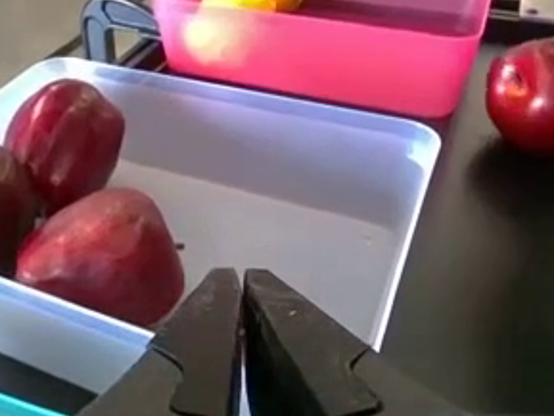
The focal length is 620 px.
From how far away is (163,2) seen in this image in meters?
0.485

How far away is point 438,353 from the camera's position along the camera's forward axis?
1.009 ft

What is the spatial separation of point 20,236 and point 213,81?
259mm

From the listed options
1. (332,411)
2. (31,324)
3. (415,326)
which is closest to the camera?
(332,411)

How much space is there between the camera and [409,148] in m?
0.345

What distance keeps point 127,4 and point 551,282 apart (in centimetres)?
40.3

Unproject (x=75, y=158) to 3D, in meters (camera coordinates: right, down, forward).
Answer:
(-0.115, -0.029, 0.343)

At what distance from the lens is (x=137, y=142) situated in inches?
16.04

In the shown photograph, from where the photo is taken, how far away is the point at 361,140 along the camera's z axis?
35.4 centimetres

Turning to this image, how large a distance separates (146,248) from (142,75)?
14.3 cm

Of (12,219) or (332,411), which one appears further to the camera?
(12,219)

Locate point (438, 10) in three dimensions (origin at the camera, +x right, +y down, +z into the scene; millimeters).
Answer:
(146, -183, 596)

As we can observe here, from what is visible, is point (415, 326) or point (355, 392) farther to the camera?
point (415, 326)

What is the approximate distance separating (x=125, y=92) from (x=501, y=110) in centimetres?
24.5

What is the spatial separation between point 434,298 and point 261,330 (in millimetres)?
264

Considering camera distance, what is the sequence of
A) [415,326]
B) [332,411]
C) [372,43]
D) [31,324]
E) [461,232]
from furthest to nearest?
[372,43] → [461,232] → [415,326] → [31,324] → [332,411]

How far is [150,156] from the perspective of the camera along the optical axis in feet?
1.345

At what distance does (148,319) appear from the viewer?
291mm

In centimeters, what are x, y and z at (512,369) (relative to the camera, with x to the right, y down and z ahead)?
(10.6, 7.4, 30.3)

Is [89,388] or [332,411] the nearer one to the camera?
[332,411]

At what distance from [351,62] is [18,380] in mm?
315

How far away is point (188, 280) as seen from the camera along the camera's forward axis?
33.5 centimetres

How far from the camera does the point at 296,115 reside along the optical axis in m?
0.360
